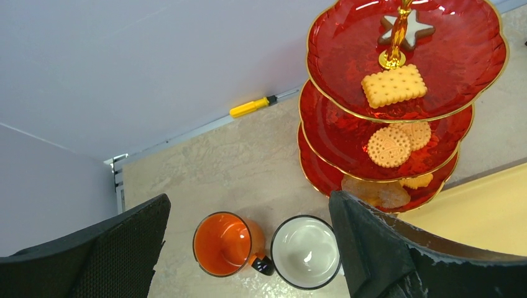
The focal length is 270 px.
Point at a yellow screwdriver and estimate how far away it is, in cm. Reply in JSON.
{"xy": [247, 108], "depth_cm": 53.5}
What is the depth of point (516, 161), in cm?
38.8
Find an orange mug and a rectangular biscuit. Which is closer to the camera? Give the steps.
Orange mug: pixel (229, 238), depth ≈ 45.4 cm
Rectangular biscuit: pixel (392, 86), depth ≈ 22.5 cm
Depths: 22.5 < 45.4
Closer to the camera: rectangular biscuit
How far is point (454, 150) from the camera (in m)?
0.283
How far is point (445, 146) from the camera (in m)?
0.297
